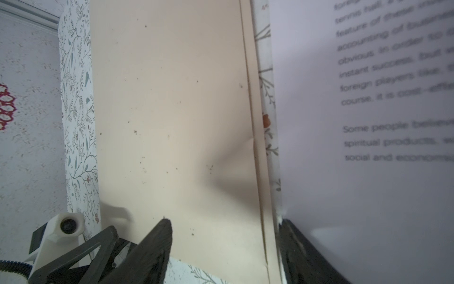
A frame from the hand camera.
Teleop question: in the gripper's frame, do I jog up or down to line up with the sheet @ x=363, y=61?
up

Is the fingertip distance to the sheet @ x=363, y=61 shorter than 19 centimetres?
yes

